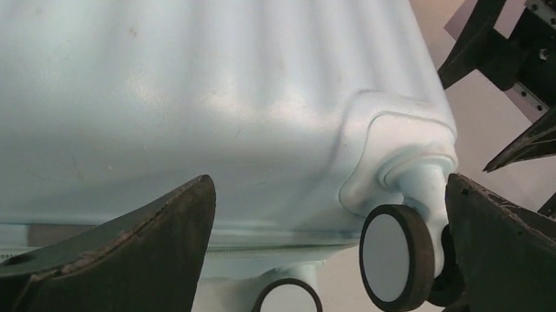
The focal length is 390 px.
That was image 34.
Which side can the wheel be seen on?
right
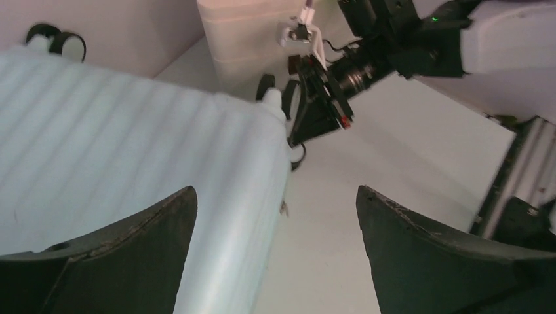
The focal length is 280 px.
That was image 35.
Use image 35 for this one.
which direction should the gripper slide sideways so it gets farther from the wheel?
right
